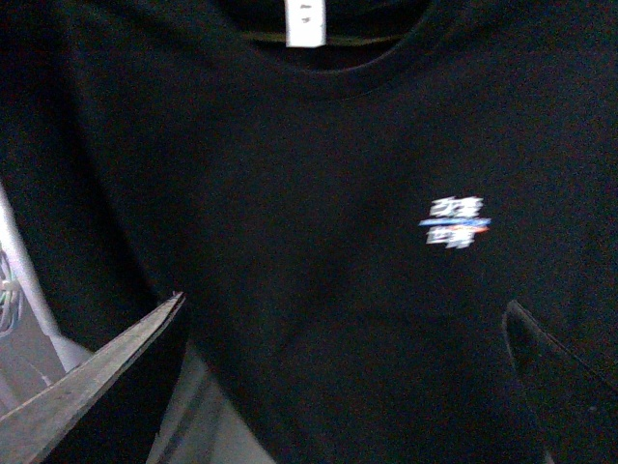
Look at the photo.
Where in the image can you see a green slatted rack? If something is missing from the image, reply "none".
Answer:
none
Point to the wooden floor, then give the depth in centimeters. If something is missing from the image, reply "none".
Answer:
none
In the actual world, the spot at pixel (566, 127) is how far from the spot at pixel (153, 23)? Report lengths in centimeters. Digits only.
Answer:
24.0
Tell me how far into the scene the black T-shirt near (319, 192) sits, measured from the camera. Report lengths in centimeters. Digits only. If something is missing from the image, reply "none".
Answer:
24.2
